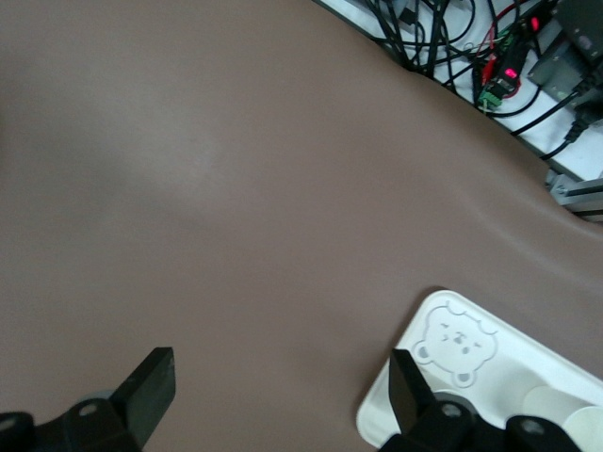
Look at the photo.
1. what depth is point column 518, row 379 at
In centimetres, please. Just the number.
47.7
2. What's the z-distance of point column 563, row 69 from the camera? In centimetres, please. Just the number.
45.4
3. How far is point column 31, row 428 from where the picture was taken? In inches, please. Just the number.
4.1
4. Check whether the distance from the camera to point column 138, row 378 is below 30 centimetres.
yes
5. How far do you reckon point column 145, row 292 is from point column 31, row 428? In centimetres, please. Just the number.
38.7
